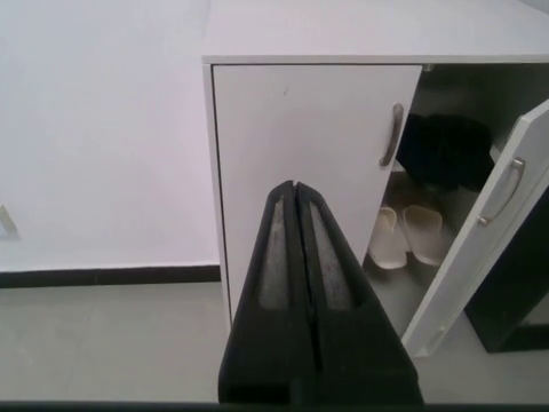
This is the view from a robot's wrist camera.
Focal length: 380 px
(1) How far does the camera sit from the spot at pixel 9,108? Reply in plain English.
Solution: Close to 66.9 centimetres.
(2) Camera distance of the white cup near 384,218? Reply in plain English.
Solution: I can't tell, because I don't see any white cup.
